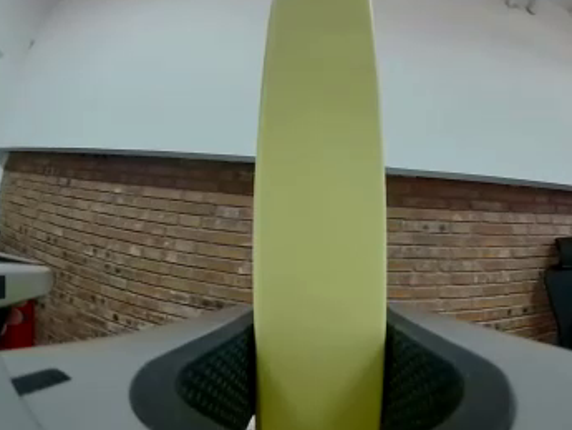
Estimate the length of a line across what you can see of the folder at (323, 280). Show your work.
Actual span ≈ 5.0 cm
Edge pixels: (254, 280), (385, 280)
Span in the image = 385 - 254 = 131 px
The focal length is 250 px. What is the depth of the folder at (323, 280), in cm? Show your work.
Distance = focal length × actual span / span in the image = 250 × 5.0 / 131 = 9.5 cm
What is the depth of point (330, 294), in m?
0.089
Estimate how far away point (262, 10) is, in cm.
120.8
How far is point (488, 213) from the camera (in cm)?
110.9
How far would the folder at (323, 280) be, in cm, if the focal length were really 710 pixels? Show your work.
Distance = focal length × actual span / span in the image = 710 × 5.0 / 131 = 27.1 cm
